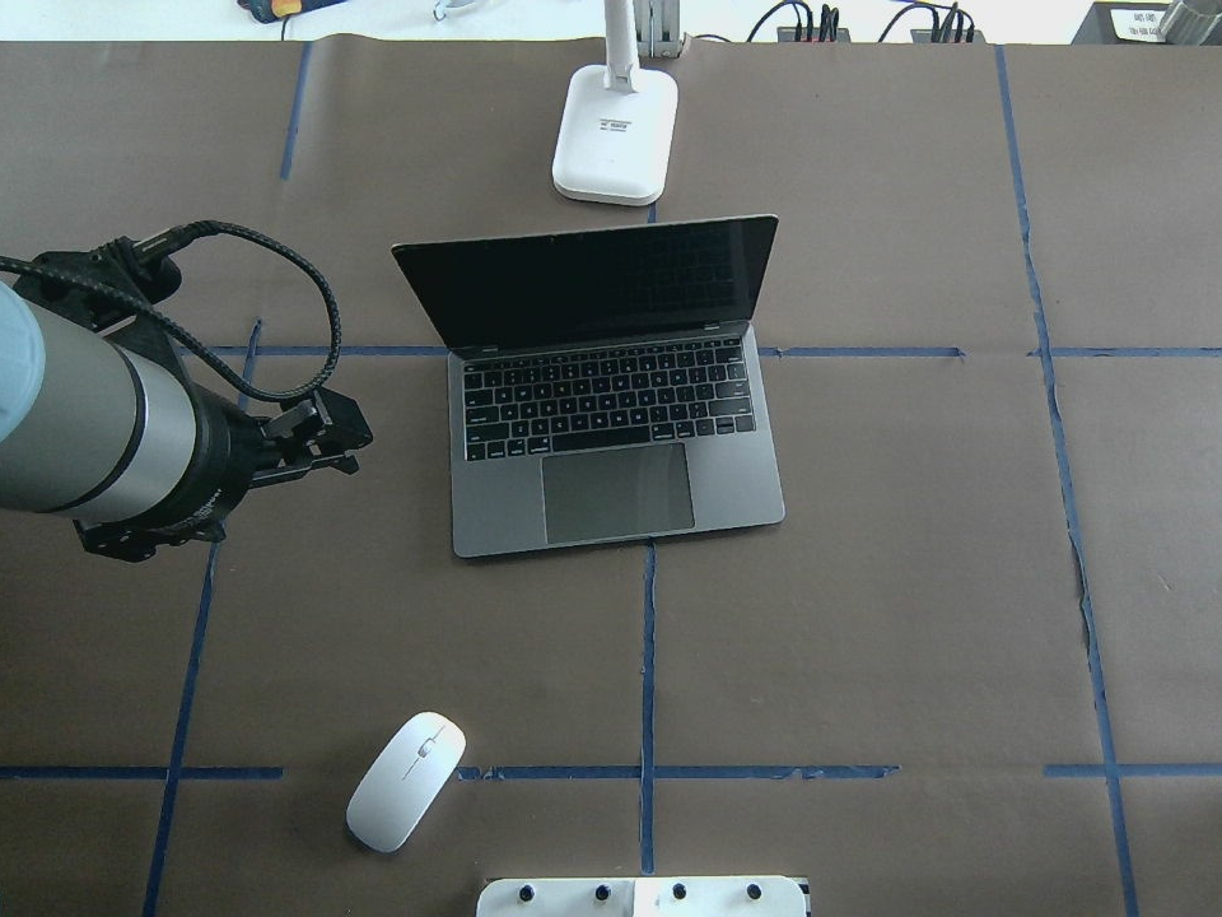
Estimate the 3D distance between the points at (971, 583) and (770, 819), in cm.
27.9
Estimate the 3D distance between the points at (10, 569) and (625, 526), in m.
0.565
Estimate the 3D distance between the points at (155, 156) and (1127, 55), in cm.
110.6
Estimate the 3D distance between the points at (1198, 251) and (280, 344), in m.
0.958
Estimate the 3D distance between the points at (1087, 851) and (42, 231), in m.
1.173
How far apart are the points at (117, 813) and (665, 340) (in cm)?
63.0
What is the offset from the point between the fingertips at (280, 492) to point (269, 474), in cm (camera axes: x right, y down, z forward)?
3.0, -1.3, -8.2
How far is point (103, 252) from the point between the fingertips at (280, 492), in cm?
19.1
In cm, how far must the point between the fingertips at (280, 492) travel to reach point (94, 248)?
19.5
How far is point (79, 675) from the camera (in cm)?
78.1
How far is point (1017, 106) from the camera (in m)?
1.015
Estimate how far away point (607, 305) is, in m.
0.897
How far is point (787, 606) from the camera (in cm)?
80.9
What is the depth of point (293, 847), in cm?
73.4
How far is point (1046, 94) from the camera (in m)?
1.017
